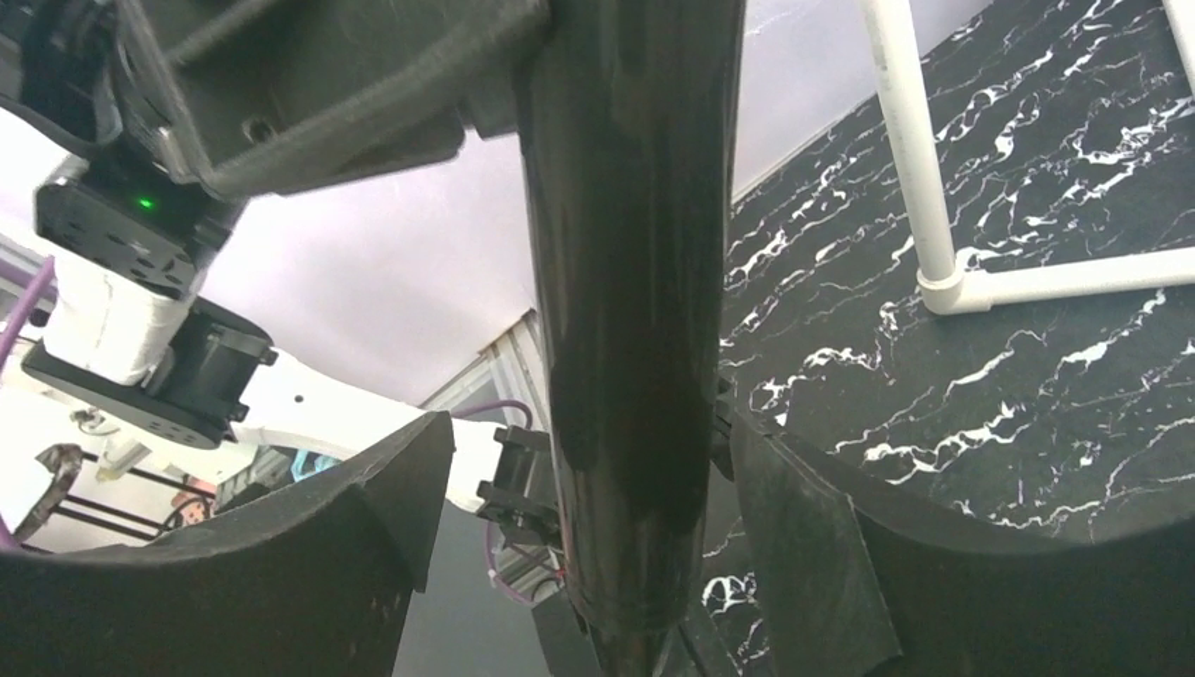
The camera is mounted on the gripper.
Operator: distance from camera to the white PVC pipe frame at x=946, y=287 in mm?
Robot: around 479 mm
